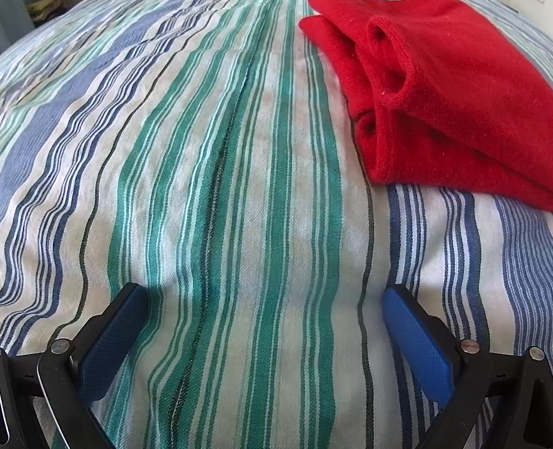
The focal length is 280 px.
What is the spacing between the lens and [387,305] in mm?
90

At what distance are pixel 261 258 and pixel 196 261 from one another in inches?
0.91

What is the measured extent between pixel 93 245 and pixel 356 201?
11.1 cm

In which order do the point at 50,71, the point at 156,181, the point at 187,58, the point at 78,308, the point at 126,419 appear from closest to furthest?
the point at 126,419, the point at 78,308, the point at 156,181, the point at 187,58, the point at 50,71

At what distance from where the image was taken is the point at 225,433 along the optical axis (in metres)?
0.065

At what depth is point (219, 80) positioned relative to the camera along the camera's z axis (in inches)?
6.01

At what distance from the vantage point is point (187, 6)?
278 millimetres

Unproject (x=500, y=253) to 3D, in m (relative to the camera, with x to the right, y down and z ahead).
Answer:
(0.099, 0.015, 0.094)

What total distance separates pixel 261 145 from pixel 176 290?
72mm

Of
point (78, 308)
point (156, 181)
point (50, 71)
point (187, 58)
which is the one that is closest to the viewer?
point (78, 308)

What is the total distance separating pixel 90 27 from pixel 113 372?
51.6cm

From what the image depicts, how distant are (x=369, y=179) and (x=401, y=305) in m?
0.056

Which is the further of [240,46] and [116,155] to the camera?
[240,46]

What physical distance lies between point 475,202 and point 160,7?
0.449 metres

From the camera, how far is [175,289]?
0.306 ft

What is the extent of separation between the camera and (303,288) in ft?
0.300

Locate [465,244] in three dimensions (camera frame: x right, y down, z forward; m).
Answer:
(0.079, 0.009, 0.098)

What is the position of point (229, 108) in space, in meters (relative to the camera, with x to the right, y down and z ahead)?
(-0.024, -0.060, 0.137)

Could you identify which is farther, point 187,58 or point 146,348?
point 187,58

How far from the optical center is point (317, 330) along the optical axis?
8.5 centimetres

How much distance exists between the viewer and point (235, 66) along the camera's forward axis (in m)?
0.163

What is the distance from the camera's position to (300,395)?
0.239 feet

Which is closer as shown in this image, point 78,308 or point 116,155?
point 78,308
